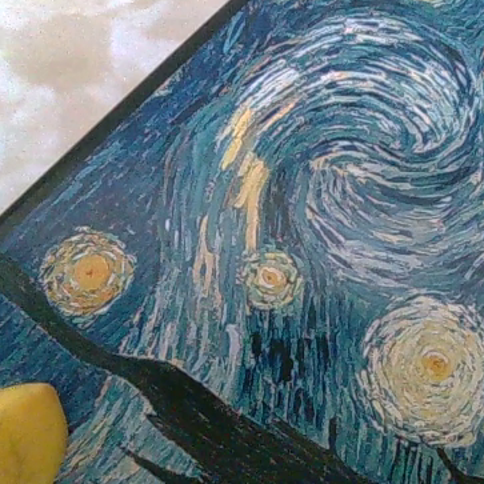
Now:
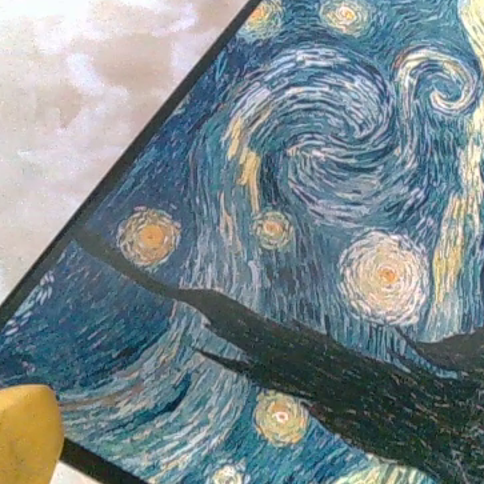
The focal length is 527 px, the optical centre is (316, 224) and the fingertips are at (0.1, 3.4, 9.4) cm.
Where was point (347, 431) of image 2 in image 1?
out of view
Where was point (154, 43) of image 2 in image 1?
[86, 27]
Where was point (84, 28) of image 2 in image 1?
out of view
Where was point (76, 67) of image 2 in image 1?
out of view
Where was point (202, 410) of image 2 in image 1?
out of view
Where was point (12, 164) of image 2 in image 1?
out of view
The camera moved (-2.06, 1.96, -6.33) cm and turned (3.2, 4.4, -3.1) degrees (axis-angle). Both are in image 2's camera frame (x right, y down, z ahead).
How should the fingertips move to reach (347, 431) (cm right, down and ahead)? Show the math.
In image 1: out of view, so can't triangulate
Depth ~ 14.9 cm
Right of the camera = (x - centre x) * depth / focal length = (347 - 316) * 14.9 / 527 = 0.9 cm
Down from the camera = (y - centre y) * depth / focal length = (431 - 224) * 14.9 / 527 = 5.9 cm
Offset = (right, down, depth) - fingertips = (0.9, 5.9, 14.9) - (0.1, 3.4, 9.4) = (0.8, 2.5, 5.5) cm
Is that point where the fingertips would close? no
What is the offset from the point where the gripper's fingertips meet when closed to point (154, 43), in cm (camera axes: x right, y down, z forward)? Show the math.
In image 1: (86, 27)
Lens distortion: small
With the camera's turn undone = (86, 27) rotated by (-3.2, -4.4, 3.1) degrees = (52, 40)
Disparity in x = 52 - 154 = -102 px
Pixels from centre = 52 - 316 = -264 px
Depth = (focal length * move right - pixels from centre * move ahead) / disparity = (527 * (-2.06) - (-264) * (-6.33)) / (-102) = (-1085.62 - 1671.12) / (-102) = -2756.74 / (-102) = 27.0 cm
Right of the camera = (x - centre x) * depth / focal length = (154 - 316) * 27.0 / 527 = -8.3 cm
Down from the camera = (y - centre y) * depth / focal length = (43 - 224) * 27.0 / 527 = -9.3 cm
Offset = (right, down, depth) - fingertips = (-8.3, -9.3, 27.0) - (0.1, 3.4, 9.4) = (-8.4, -12.7, 17.6) cm
Is that point where the fingertips would close? no
